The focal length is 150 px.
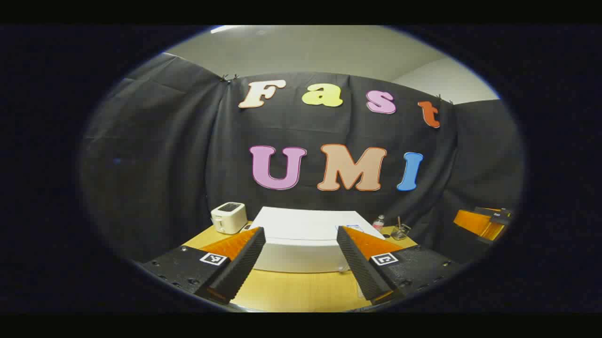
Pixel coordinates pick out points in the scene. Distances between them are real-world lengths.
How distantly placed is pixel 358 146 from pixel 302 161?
1.007ft

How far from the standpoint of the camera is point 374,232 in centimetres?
44.0

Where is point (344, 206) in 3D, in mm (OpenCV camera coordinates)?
(232, 217, 748)

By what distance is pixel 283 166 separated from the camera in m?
0.767

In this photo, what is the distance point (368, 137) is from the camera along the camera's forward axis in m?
0.727

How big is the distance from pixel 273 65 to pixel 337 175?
0.936m

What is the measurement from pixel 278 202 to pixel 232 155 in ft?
1.298

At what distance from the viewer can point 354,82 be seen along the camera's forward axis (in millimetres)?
724

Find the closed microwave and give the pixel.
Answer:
(305, 234)

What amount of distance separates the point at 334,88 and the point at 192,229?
1.335m

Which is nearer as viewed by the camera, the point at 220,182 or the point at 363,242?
the point at 363,242

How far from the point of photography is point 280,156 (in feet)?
2.514

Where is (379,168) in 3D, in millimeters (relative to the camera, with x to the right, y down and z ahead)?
(420, -14, 723)

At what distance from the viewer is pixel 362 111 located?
72.5 centimetres

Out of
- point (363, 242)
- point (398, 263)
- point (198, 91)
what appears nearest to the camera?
point (398, 263)

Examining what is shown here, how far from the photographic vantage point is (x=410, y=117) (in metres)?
0.638

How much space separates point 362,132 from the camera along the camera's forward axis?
0.729 meters

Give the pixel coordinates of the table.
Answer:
(291, 291)

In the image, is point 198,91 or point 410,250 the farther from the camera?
point 198,91
